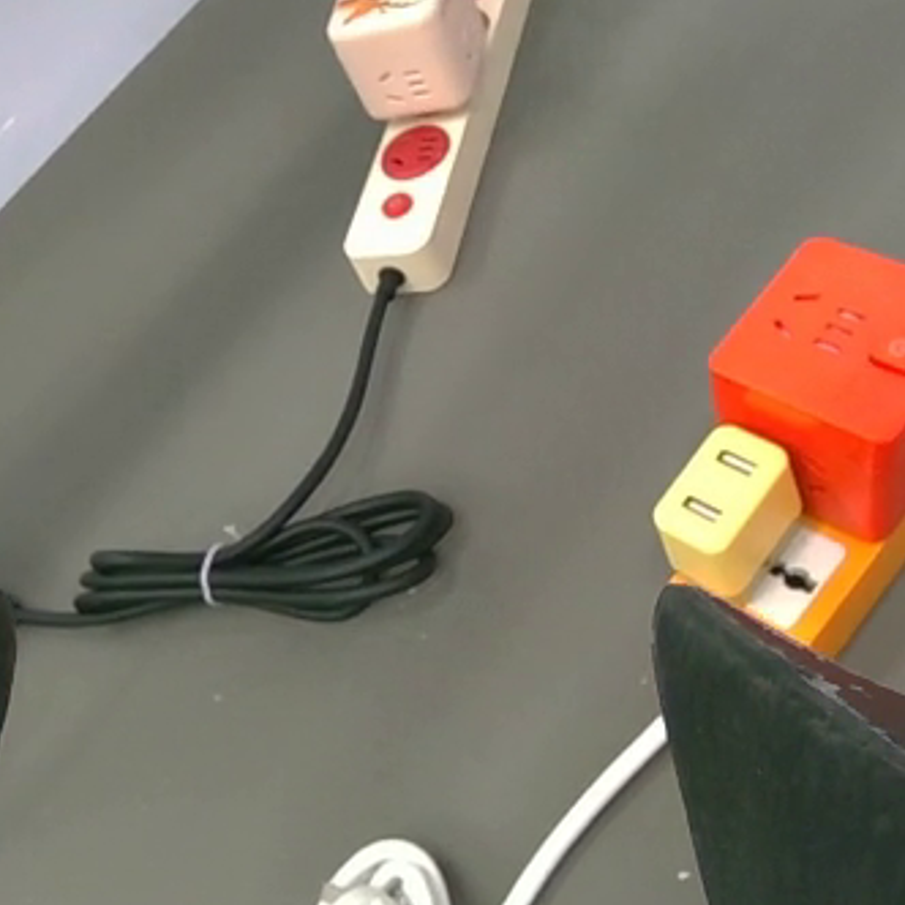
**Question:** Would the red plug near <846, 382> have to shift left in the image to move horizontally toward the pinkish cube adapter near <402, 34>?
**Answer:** Yes

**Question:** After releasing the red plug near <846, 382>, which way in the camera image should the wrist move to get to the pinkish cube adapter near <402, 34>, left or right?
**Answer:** Left

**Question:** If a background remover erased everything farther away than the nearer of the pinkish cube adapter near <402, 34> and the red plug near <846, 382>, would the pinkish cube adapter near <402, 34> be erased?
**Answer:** Yes

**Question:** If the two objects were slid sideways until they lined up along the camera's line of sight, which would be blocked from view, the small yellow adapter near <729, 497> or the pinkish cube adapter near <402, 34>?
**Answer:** The pinkish cube adapter

